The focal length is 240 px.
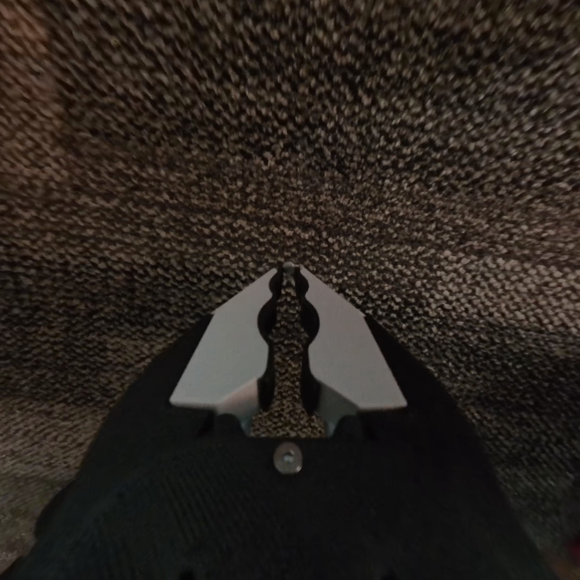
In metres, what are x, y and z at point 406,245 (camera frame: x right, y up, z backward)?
(0.088, 0.033, -0.183)

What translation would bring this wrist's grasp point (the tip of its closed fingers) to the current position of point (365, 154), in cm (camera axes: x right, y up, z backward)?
(5.0, 7.6, -0.9)

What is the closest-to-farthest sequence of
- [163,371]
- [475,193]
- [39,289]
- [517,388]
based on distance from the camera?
[163,371], [475,193], [39,289], [517,388]

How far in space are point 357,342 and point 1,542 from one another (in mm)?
564

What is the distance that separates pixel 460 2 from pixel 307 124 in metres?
0.10

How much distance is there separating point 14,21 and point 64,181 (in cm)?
8.4

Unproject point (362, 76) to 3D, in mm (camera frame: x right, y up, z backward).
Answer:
(44, 129, -147)

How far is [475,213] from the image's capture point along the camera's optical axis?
0.569 ft

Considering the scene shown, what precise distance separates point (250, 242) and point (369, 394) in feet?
0.47

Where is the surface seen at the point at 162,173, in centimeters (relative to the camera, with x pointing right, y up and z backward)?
(-8.8, 8.0, -16.8)

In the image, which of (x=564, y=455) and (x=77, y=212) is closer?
(x=77, y=212)

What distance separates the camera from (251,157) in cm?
16.4

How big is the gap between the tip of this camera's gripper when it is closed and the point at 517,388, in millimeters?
245

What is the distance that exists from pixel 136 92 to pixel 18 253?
0.15 meters

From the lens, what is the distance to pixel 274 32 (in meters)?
0.14

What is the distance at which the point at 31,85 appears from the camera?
0.499 feet

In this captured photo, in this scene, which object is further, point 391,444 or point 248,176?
point 248,176

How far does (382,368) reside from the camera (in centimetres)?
7.3

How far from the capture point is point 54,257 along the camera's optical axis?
0.627 feet

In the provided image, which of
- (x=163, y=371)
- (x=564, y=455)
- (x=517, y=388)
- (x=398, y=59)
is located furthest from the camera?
(x=564, y=455)

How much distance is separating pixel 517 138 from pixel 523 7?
6.5 cm

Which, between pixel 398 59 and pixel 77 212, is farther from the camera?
pixel 77 212

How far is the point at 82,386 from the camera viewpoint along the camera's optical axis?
0.769 ft

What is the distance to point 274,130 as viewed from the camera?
15.8cm

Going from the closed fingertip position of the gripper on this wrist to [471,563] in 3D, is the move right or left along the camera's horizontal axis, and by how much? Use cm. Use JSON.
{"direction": "right", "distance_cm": 2.8}

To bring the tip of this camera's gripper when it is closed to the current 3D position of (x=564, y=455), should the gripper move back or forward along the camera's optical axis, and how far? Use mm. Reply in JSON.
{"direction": "forward", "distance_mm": 98}

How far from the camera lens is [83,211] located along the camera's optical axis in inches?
7.04
